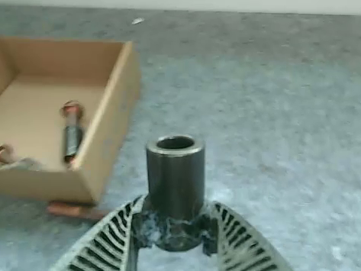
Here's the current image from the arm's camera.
[INFO] depth at the spot at pixel (42, 208): 27.5 centimetres
[INFO] extra camera distance the spot at pixel (16, 233) compared to the upright black sleeve near (174, 174): 16.7 centimetres
[INFO] Euclidean distance the upright black sleeve near (174, 174) to the spot at pixel (186, 4): 39.4 centimetres
[INFO] estimated 3D distance, the spot at pixel (42, 208) to the spot at pixel (16, 233): 2.4 centimetres
[INFO] camera depth of the spot at pixel (233, 198): 26.3 centimetres
